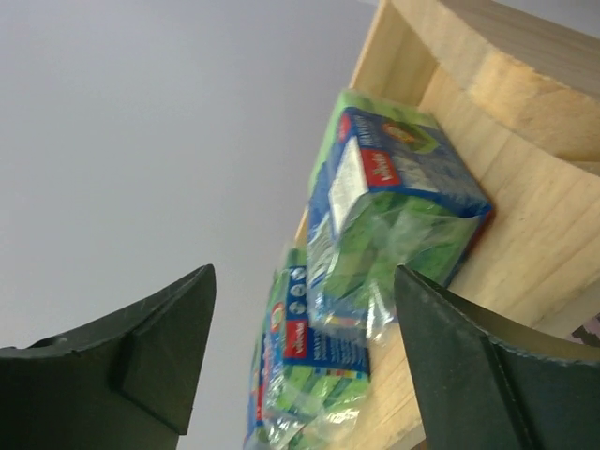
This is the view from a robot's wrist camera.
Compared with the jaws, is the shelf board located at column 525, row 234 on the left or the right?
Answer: right
